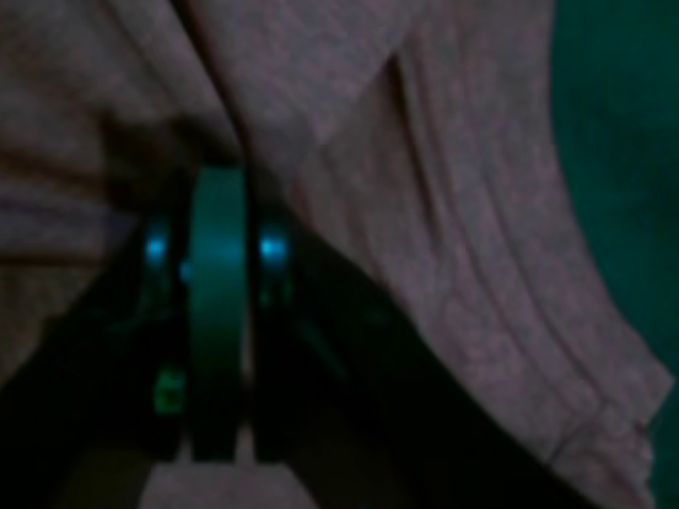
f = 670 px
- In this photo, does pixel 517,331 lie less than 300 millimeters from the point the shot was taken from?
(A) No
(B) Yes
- B
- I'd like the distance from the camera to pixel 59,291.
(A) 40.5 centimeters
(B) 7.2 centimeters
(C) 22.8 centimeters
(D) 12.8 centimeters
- D
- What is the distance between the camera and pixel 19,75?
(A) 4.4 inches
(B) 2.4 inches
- A
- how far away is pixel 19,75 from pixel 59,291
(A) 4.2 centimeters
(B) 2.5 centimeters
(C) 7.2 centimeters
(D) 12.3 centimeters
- A
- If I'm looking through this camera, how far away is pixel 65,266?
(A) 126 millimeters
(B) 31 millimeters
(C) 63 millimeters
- A
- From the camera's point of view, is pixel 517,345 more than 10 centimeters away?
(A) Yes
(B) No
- A
